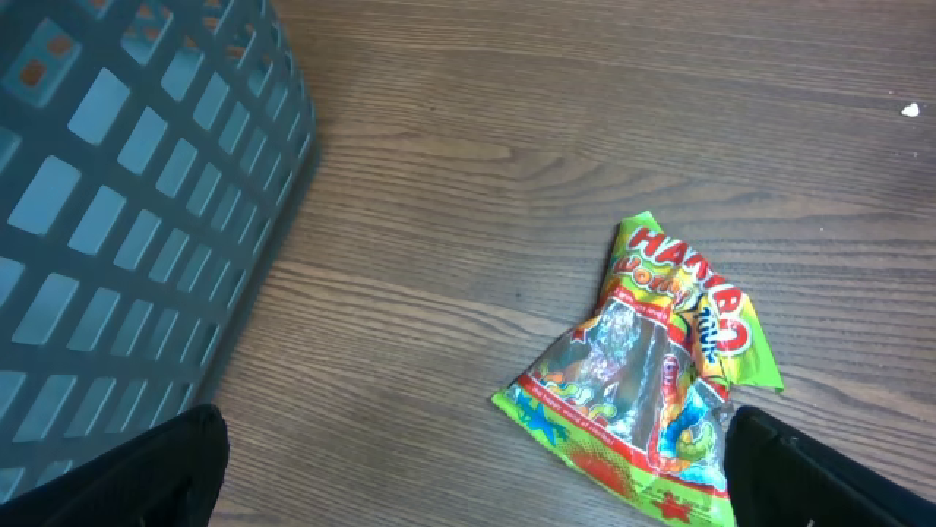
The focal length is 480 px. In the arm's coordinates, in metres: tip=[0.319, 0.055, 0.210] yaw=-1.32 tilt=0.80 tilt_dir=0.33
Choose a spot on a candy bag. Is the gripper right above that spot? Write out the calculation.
Candy bag: at (619, 397)
Going straight down, the gripper lands at: (494, 432)
Error right in the picture ≈ 0.071 m
Error up in the picture ≈ 0.020 m
Picture right, in the arm's axes = (cos(yaw), sin(yaw)) = (cos(-1.32), sin(-1.32)) = (0.248, -0.969)
Picture up, in the arm's axes = (-sin(yaw), cos(yaw)) = (0.969, 0.248)
Move = error right × picture right + error up × picture up = 0.071 × (0.248, -0.969) + 0.020 × (0.969, 0.248) = (0.037, -0.064) m
Target = tip + move = (0.319, 0.055) + (0.037, -0.064) = (0.356, -0.009) m
Distance to move = √(0.037² + (-0.064)²) = 0.074 m
Lined up (within 0.02 m)? 0.074 ≥ 0.02, so no
